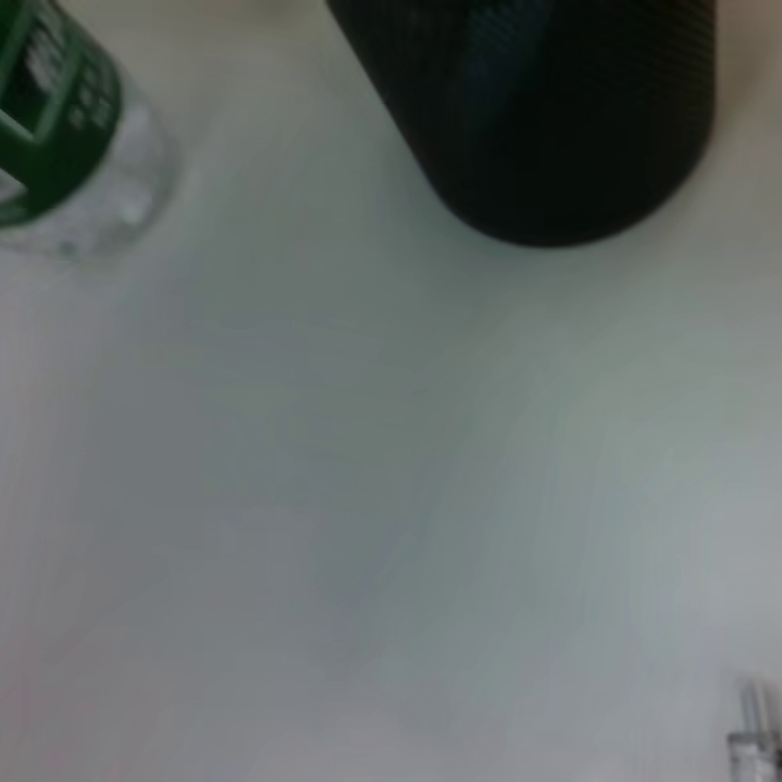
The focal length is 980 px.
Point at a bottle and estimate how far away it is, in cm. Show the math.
Pixel: (83, 150)
Opposite edges: (84, 31), (84, 254)
Span in pixels = 254 - 31 = 223 px
Physical span: about 5.8 cm
Depth = focal length * physical span / span in pixels = 980 * 5.8 / 223 = 25.5 cm
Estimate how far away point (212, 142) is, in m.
0.283
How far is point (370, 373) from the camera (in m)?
0.254
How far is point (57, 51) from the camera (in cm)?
22.9
